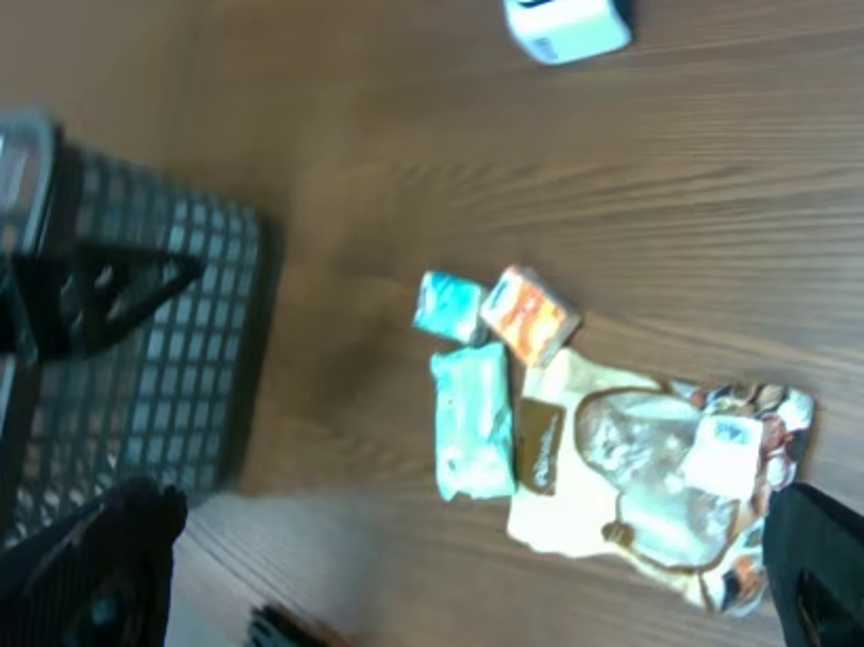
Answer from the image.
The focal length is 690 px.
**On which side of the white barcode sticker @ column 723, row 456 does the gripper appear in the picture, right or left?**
left

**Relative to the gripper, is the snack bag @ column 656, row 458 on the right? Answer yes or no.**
Yes

